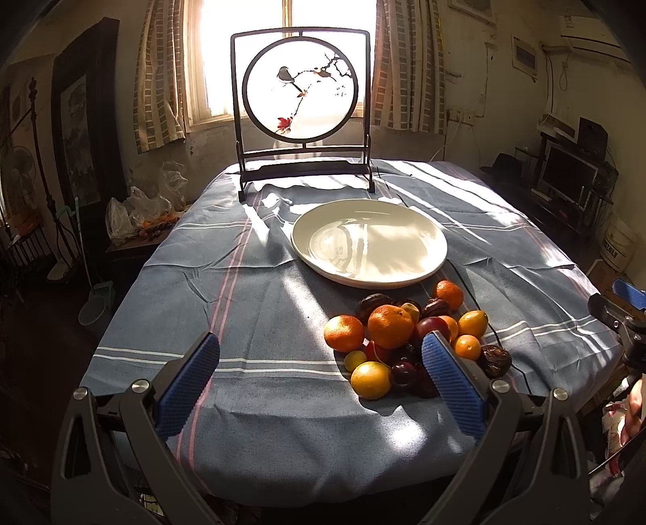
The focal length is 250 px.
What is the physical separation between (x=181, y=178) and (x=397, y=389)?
1.317 m

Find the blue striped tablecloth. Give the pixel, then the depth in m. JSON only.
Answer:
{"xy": [250, 307], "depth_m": 0.316}

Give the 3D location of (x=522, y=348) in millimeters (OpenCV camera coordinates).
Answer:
(247, 102, 215)

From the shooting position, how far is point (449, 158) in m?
1.261

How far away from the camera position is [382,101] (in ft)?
3.317

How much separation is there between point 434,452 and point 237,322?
26.4 cm

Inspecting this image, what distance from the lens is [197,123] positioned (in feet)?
3.674

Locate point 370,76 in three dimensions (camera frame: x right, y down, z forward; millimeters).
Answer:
(129, -488, 498)

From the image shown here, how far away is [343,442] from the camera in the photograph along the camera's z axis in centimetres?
17.1

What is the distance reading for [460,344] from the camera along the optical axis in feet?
0.739

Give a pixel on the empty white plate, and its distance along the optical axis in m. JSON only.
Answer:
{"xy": [369, 248], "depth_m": 0.407}

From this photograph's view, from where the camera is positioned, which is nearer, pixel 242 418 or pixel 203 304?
pixel 242 418

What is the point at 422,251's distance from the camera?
393 millimetres

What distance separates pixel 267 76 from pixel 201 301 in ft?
1.754

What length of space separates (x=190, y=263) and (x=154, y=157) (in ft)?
3.951

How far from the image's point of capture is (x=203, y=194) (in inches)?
24.47

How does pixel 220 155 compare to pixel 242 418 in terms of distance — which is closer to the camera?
pixel 242 418

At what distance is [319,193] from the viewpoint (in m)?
0.619

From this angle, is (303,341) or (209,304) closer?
(303,341)
